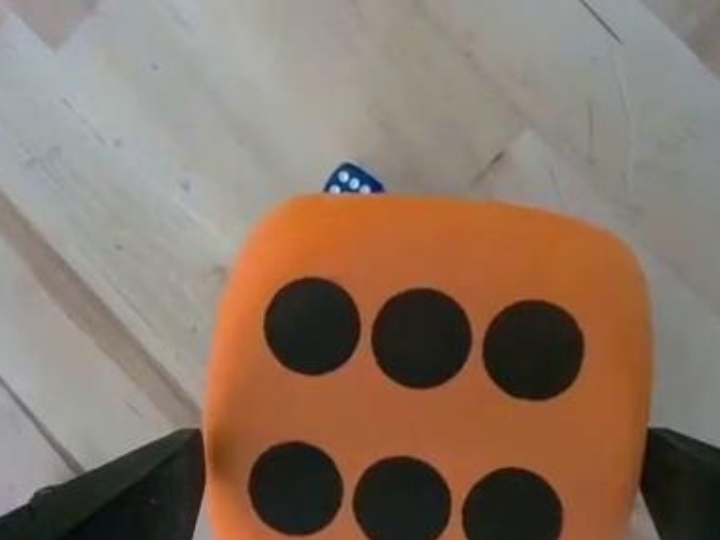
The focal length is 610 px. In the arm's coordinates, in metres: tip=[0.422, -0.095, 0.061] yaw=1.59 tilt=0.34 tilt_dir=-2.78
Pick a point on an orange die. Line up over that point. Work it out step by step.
Orange die: pixel (422, 414)
Going straight down, the gripper lands at: (426, 451)
Offset right in the image ≈ -0.001 m
Offset up in the image ≈ 0.008 m
Image right, in the arm's axes = (cos(yaw), sin(yaw)) = (cos(1.59), sin(1.59)) = (-0.019, 1.000)
Image up, in the arm's axes = (-sin(yaw), cos(yaw)) = (-1.000, -0.019)
Move = offset right × image right + offset up × image up = -0.001 × (-0.019, 1.000) + 0.008 × (-1.000, -0.019) = (-0.008, -0.001) m
Goal = tip + move = (0.422, -0.095) + (-0.008, -0.001) = (0.414, -0.096) m
Distance to move = √((-0.008)² + (-0.001)²) = 0.008 m
Lined up before moving (within 0.02 m)? 0.008 < 0.02, so yes
